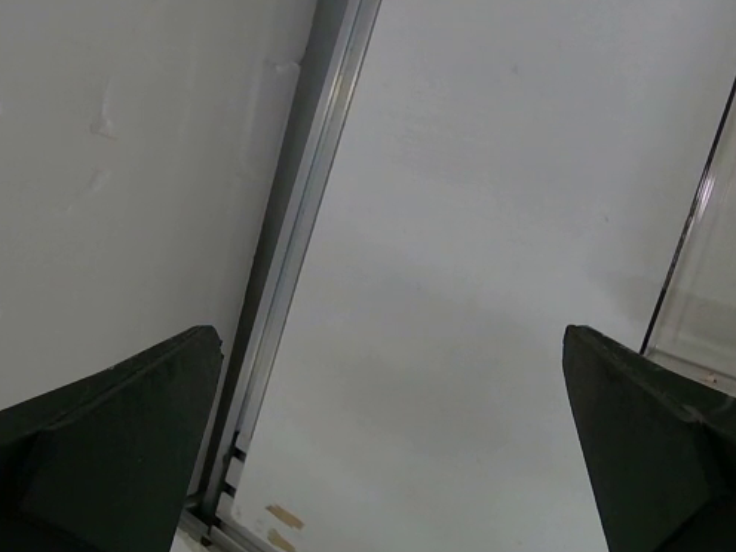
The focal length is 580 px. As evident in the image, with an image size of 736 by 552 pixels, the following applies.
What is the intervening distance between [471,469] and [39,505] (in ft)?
0.922

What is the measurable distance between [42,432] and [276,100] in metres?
0.403

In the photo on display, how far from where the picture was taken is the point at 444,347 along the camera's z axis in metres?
0.341

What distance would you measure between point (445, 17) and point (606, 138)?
0.126m

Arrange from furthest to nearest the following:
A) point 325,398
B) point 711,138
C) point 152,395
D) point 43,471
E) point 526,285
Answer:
point 325,398 > point 526,285 > point 711,138 > point 152,395 > point 43,471

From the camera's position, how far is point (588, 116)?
0.301 meters

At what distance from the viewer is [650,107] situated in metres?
0.284

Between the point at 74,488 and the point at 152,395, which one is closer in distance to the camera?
the point at 74,488

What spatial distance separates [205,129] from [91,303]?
0.137 metres

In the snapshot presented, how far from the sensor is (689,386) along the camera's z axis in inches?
3.73

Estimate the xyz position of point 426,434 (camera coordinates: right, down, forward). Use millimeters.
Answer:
(35, 95, 346)

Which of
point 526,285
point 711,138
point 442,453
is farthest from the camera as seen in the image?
point 442,453

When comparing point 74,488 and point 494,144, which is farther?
point 494,144

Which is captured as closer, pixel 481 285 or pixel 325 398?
pixel 481 285

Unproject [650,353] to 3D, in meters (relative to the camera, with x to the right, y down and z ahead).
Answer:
(0.142, 0.039, 0.281)

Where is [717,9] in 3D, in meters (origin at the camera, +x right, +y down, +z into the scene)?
(0.170, -0.130, 0.269)

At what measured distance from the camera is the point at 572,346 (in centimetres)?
14.0

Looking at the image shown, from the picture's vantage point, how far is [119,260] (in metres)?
0.384

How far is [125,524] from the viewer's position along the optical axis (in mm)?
106

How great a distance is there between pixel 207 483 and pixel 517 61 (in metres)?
0.384

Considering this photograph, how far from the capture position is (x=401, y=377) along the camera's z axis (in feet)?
1.169

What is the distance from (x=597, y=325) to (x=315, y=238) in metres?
0.191

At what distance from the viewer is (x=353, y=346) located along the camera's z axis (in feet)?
1.231
